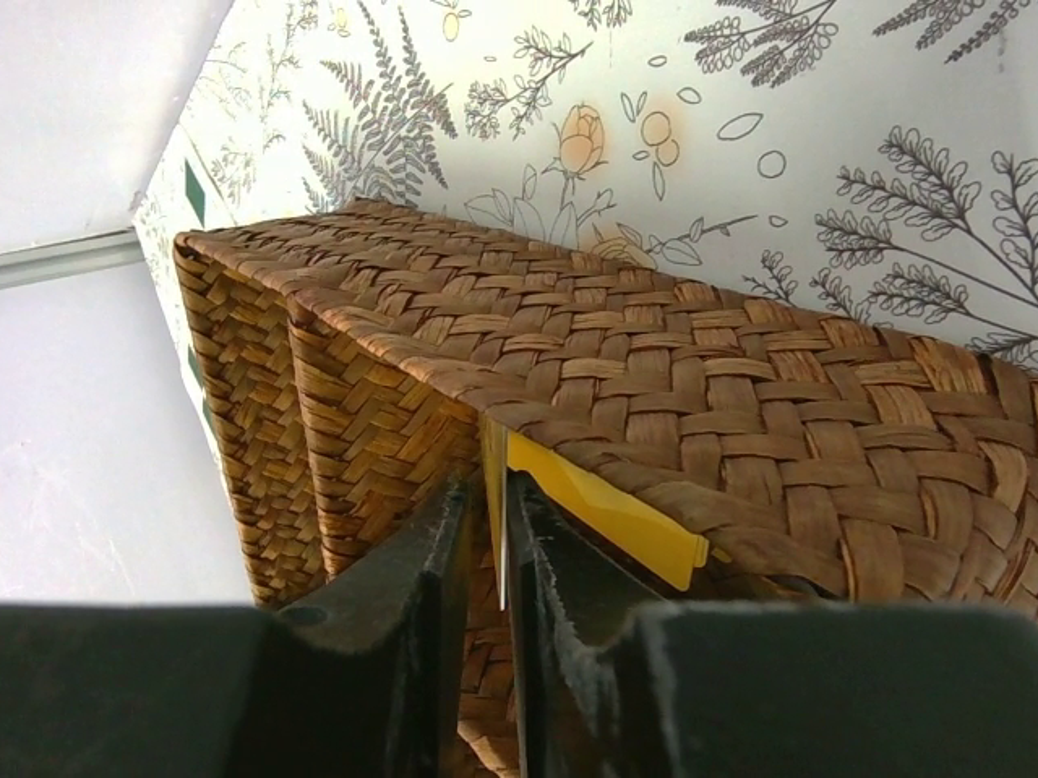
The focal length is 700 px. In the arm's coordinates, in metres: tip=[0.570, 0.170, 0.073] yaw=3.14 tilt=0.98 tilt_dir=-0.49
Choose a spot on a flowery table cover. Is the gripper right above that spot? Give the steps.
Flowery table cover: pixel (883, 161)
Going straight down, the gripper lands at: (690, 396)
Error right in the picture ≈ 0.036 m
Error up in the picture ≈ 0.064 m
Picture right, in the arm's axes = (cos(yaw), sin(yaw)) = (cos(3.14), sin(3.14)) = (-1.000, 0.002)
Picture up, in the arm's axes = (-sin(yaw), cos(yaw)) = (-0.002, -1.000)
Move = error right · picture right + error up · picture up = 0.036 · (-1.000, 0.002) + 0.064 · (-0.002, -1.000) = (-0.036, -0.064) m
Target = tip + move = (0.570, 0.170) + (-0.036, -0.064) = (0.534, 0.106) m
Distance to move = √((-0.036)² + (-0.064)²) = 0.073 m
Lined up (within 0.02 m)? 0.073 ≥ 0.02, so no
